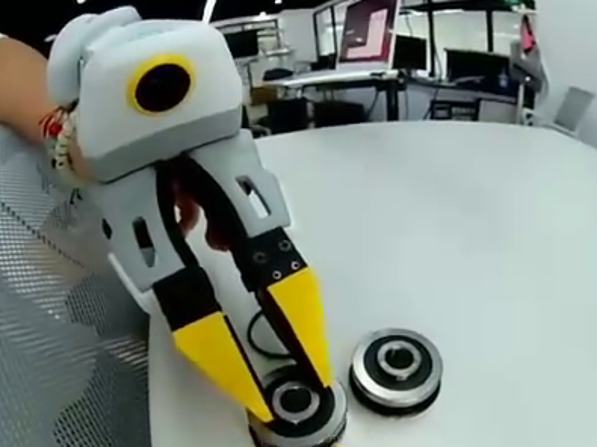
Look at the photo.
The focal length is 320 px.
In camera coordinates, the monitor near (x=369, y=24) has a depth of 69.9 centimeters.
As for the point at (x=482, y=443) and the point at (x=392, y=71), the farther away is the point at (x=392, y=71).
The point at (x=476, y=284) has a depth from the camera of 19.0 centimeters.
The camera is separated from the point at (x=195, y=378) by 14.6 centimeters.
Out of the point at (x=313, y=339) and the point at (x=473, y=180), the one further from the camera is the point at (x=473, y=180).
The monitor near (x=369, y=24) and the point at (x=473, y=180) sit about 58.0 centimeters from each other.
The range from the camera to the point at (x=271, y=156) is 48.2 centimeters.
